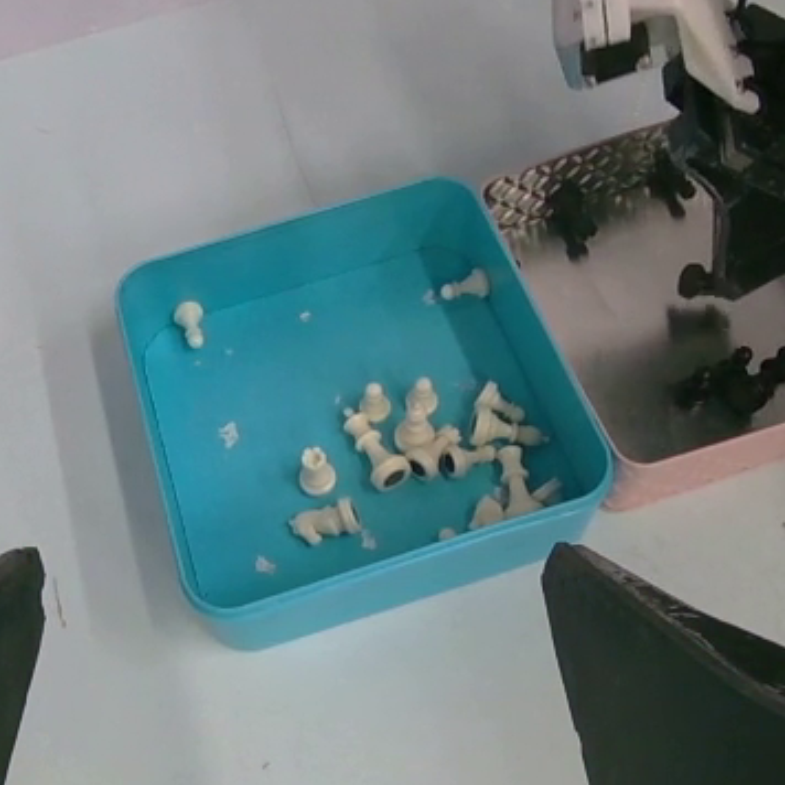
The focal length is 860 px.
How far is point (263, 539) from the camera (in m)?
0.41
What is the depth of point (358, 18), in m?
0.56
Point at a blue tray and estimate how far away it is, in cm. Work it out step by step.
Location: (323, 300)
Edges: (302, 217), (420, 596)
Apparent span = sqrt((420 - 302)**2 + (596 - 217)**2) = 397 px
True span ~ 19.4 cm
Distance = focal length * true span / apparent span = 860 * 19.4 / 397 = 42.0 cm
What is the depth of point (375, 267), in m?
0.47
